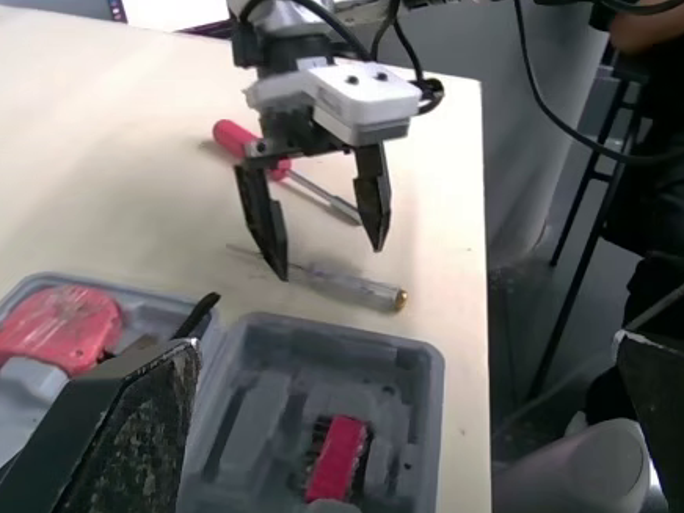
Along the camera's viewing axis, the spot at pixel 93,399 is 7.0 centimetres out.
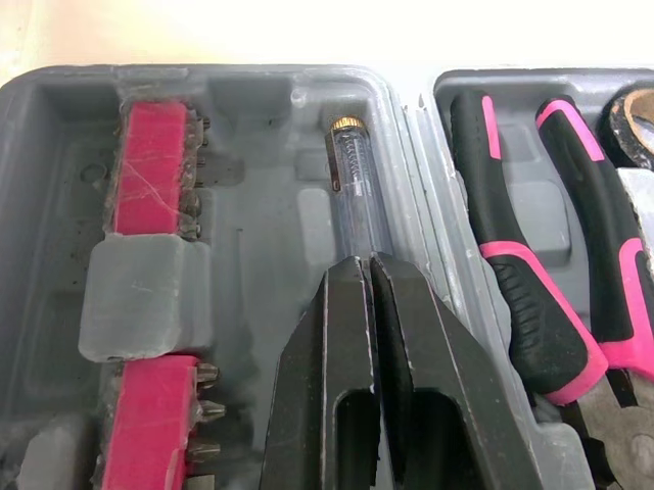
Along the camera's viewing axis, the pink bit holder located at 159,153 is 11.4 centimetres out.
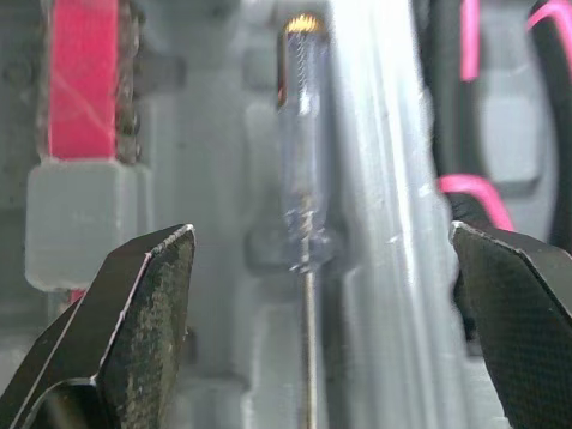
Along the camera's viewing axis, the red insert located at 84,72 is 11.7 centimetres out.
